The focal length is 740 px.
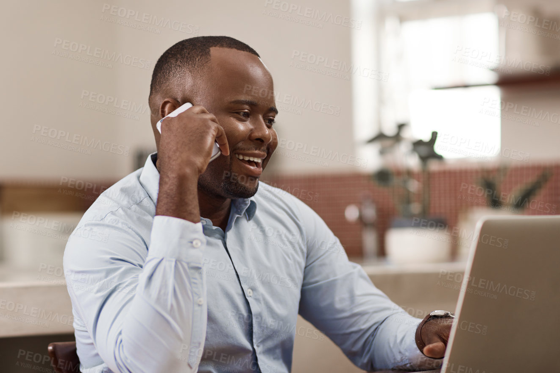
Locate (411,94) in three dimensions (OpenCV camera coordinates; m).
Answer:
(0.62, -0.43, 3.49)

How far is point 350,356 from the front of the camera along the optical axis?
1.67m

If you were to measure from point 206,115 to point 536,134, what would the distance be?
2.17m

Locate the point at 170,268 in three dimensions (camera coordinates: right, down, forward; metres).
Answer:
(-0.18, 0.13, 1.19)

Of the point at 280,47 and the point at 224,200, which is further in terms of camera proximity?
the point at 280,47

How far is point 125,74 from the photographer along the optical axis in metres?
4.25

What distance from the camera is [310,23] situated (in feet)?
11.8

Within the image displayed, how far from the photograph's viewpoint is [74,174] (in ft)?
13.5

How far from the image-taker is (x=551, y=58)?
307cm

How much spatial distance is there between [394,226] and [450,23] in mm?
1056

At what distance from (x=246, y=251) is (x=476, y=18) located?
7.30 feet

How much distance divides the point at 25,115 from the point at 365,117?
5.87ft

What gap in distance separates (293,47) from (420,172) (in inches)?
34.9

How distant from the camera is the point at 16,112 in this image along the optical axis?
12.7ft

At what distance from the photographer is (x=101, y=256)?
1285 millimetres

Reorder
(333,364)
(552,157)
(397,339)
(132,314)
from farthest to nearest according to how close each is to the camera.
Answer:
(552,157) > (333,364) > (397,339) > (132,314)

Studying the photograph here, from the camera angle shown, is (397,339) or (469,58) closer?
(397,339)

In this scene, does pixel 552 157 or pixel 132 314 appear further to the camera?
pixel 552 157

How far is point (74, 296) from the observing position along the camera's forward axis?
130 cm

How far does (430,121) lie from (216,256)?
2.14 meters

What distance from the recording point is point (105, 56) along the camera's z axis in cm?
426

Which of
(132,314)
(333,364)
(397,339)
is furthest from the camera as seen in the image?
(333,364)

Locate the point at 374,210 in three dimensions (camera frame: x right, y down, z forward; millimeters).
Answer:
(427, 110, 3361)
